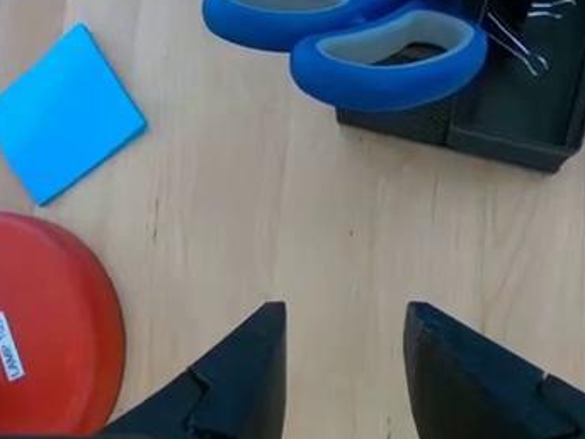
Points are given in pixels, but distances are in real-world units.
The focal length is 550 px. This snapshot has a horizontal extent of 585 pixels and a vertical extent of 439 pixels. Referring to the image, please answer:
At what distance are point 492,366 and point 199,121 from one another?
0.807 feet

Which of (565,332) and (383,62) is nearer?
(383,62)

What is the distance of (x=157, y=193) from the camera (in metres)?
0.294

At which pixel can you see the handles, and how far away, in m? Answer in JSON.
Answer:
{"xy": [357, 39], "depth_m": 0.142}

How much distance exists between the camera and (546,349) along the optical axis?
0.244 m

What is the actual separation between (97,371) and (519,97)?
0.789 ft

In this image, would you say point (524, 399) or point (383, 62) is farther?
point (383, 62)

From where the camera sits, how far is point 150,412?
63 mm

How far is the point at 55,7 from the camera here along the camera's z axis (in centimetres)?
32.9

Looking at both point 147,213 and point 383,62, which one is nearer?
point 383,62

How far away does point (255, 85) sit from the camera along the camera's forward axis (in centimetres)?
29.5

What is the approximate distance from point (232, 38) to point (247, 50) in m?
0.155

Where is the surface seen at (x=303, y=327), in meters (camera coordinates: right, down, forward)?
(0.005, 0.052, 0.266)

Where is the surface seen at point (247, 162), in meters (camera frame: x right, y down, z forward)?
(-0.024, -0.030, 0.288)

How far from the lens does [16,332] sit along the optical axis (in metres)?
0.266

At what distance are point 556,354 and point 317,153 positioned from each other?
0.145 m

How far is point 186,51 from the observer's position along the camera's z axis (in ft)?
1.006

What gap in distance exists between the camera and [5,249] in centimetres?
28.0
